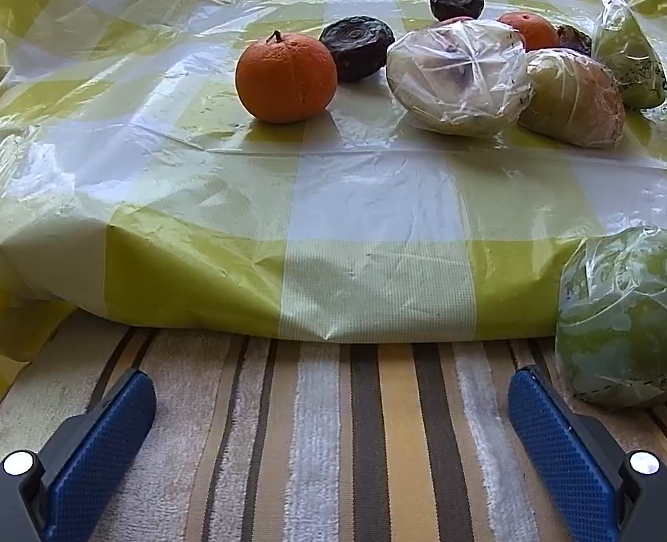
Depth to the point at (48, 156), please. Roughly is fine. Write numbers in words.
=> Five inches
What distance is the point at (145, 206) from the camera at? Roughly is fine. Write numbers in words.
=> Five inches
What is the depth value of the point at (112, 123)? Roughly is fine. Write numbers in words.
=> Six inches
